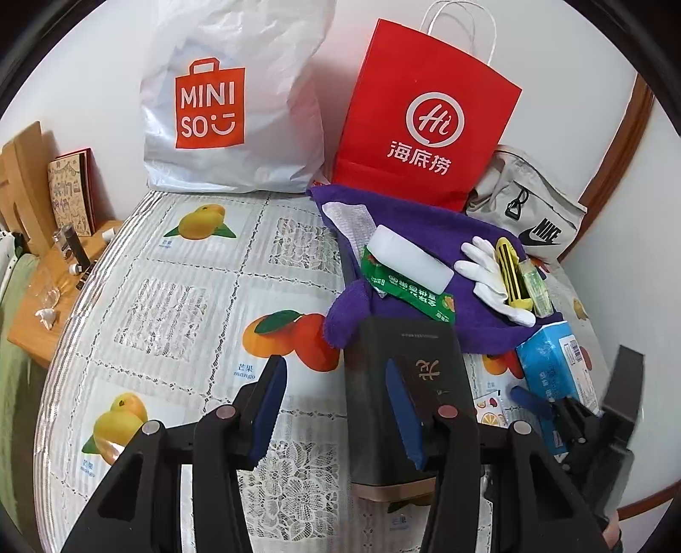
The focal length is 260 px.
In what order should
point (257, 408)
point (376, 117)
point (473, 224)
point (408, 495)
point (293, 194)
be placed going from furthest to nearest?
point (473, 224) → point (293, 194) → point (376, 117) → point (408, 495) → point (257, 408)

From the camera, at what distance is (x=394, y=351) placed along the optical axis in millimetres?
163

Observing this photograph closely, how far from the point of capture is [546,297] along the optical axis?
27.4 centimetres

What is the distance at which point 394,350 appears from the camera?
16.3cm

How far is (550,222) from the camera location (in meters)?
0.379

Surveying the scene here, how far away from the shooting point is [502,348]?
24.7 centimetres

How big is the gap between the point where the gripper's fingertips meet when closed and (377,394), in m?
0.037

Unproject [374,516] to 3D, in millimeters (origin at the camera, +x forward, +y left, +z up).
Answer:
(141, -28, -164)

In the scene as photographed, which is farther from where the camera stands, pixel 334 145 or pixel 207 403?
pixel 334 145

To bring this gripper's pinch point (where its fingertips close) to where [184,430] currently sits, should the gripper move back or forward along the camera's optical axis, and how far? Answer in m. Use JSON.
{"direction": "back", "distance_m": 0.064}

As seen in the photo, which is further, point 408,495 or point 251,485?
point 251,485

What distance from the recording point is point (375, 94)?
260 mm

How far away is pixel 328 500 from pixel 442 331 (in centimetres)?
15.1

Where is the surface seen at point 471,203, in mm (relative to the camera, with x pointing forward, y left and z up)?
(433, -261, 178)

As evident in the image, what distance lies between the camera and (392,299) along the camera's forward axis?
25.6 centimetres

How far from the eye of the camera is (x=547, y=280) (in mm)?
424

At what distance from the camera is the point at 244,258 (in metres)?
0.257

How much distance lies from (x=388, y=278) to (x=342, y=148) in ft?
0.700

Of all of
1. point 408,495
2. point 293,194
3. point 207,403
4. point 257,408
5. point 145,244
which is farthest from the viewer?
point 293,194

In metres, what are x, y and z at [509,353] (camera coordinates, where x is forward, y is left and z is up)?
(0.269, -0.217, -0.072)

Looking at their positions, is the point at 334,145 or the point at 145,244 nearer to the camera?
the point at 145,244

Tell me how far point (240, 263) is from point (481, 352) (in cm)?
26.7

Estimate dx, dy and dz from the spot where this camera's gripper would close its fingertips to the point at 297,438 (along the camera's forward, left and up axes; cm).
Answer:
(3.9, 2.8, -6.9)

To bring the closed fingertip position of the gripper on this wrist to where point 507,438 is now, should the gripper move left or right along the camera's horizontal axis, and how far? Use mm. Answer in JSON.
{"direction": "right", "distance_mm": 54}

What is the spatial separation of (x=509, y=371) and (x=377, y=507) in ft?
0.718

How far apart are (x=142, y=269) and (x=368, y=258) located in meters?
0.234

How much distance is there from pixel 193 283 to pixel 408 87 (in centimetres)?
34.4
